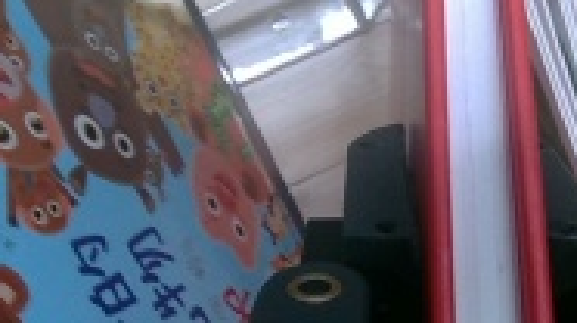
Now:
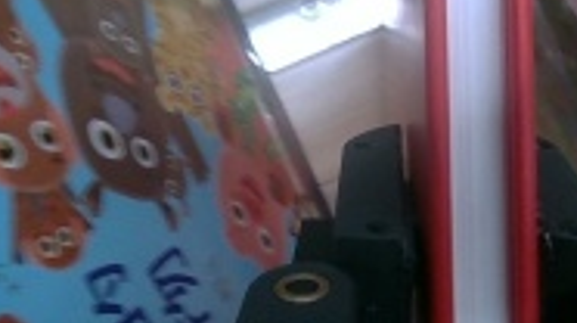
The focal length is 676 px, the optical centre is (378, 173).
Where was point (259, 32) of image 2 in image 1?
[229, 48]
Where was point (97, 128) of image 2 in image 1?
[82, 122]
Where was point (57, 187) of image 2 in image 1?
[47, 168]
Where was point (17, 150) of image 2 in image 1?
[11, 135]
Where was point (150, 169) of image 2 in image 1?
[129, 159]
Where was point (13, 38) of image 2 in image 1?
[8, 44]
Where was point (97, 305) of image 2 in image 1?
[82, 267]
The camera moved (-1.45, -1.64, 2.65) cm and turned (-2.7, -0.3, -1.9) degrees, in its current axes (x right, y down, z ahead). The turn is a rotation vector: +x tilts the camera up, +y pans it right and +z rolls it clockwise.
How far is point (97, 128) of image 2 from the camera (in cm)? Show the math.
Match in image 1: (82, 122)
Lens distortion: small
Without the rotation = (82, 122) rotated by (2.7, 0.3, 1.9) degrees = (87, 80)
Parallax in y = 80 - 128 = -48 px
Pixels from centre = 80 - 173 = -93 px
Depth = (focal length * move down - pixels from centre * move ahead) / parallax = (676 * (-1.64) - (-93) * 2.65) / (-48) = (-1108.64 - (-246.45)) / (-48) = -862.19 / (-48) = 18.0 cm
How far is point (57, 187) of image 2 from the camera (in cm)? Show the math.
Match in image 1: (47, 168)
Lens distortion: small
Without the rotation = (47, 168) rotated by (2.7, 0.3, 1.9) degrees = (52, 125)
Parallax in y = 125 - 187 = -62 px
Pixels from centre = 125 - 173 = -48 px
Depth = (focal length * move down - pixels from centre * move ahead) / parallax = (676 * (-1.64) - (-48) * 2.65) / (-62) = (-1108.64 - (-127.2)) / (-62) = -981.44 / (-62) = 15.8 cm
